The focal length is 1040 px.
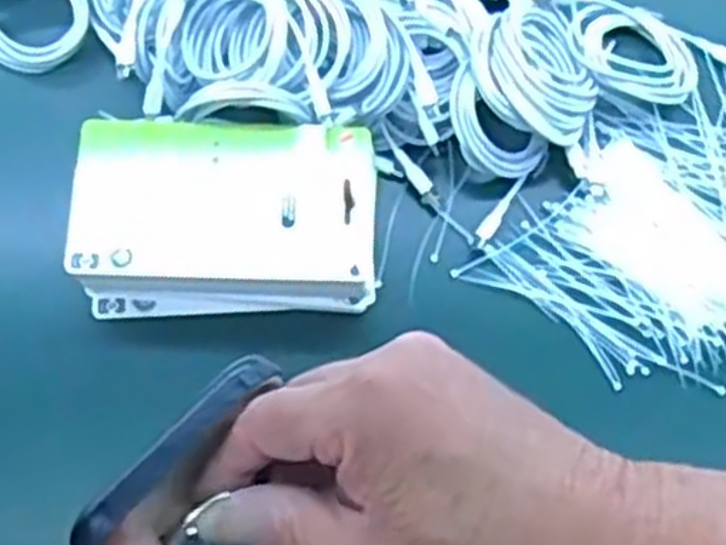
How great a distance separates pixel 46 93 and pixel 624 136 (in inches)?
15.27

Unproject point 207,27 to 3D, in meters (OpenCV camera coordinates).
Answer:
(-0.101, -0.159, 0.669)

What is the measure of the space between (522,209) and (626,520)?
1.315ft

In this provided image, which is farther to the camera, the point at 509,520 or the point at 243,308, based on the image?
the point at 243,308

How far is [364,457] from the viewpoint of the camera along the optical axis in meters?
0.30

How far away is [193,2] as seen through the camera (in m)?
0.66

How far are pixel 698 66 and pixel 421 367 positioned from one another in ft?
1.57

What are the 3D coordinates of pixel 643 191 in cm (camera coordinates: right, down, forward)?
(18.3, -5.3, 68.0)

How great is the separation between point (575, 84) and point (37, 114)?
35.8 cm

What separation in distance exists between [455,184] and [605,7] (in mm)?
160

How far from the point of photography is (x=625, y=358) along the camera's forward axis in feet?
2.16

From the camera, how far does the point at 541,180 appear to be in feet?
2.23

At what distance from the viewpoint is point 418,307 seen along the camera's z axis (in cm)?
66.7

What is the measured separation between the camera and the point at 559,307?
0.67 m

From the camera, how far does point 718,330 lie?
25.76 inches

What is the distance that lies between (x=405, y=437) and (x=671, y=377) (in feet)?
1.32

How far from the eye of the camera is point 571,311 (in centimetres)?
66.5

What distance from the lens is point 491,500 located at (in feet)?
0.96

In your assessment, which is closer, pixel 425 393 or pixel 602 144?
pixel 425 393

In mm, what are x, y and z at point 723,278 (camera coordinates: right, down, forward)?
(229, 4, 664)

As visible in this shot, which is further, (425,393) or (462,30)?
(462,30)
